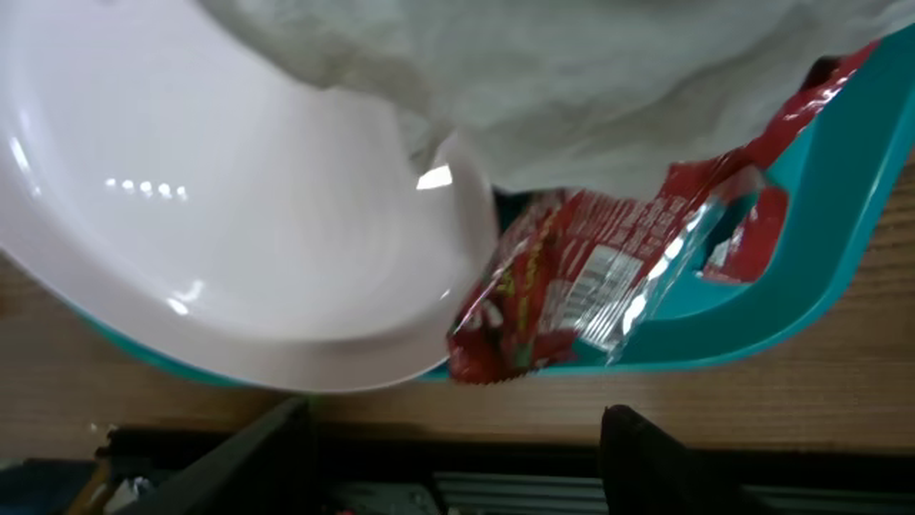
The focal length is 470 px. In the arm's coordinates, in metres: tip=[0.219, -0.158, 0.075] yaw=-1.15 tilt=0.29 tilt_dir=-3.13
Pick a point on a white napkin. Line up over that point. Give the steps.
White napkin: pixel (592, 90)
Spot straight below the gripper: (474, 282)
Offset right in the image ≈ 0.021 m
Offset up in the image ≈ 0.055 m
Image right, in the arm's axes = (cos(yaw), sin(yaw)) = (cos(-1.15), sin(-1.15)) = (0.408, -0.913)
Image up, in the arm's axes = (-sin(yaw), cos(yaw)) = (0.913, 0.408)
Move = offset right * image right + offset up * image up = 0.021 * (0.408, -0.913) + 0.055 * (0.913, 0.408) = (0.059, 0.003) m
Target = tip + move = (0.219, -0.158) + (0.059, 0.003) = (0.278, -0.155) m
Distance to move = sqrt(0.059^2 + 0.003^2) = 0.059 m
Already lined up (within 0.02 m)? 0.059 >= 0.02, so no
